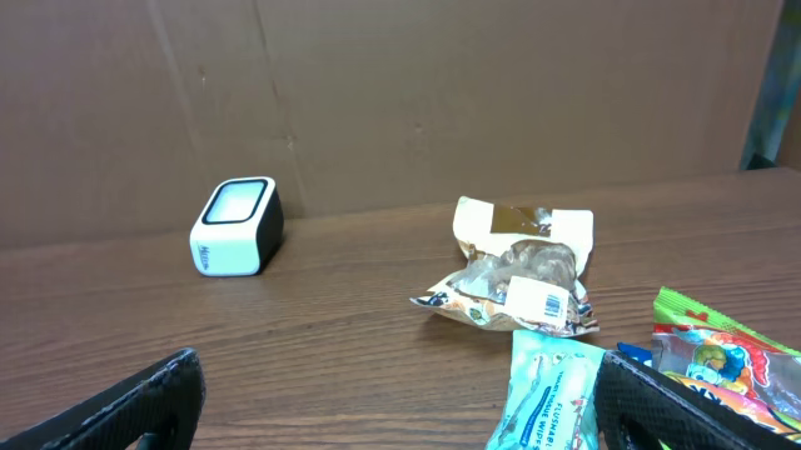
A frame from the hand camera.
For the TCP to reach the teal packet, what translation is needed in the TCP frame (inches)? right: 3.6 inches, down: 5.3 inches and forward: 4.1 inches
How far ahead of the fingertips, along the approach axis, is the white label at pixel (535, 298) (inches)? about 8.6 inches
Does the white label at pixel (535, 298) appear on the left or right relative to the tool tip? right
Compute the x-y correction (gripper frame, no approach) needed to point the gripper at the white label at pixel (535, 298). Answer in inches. right: 4.6 inches and down: 5.2 inches
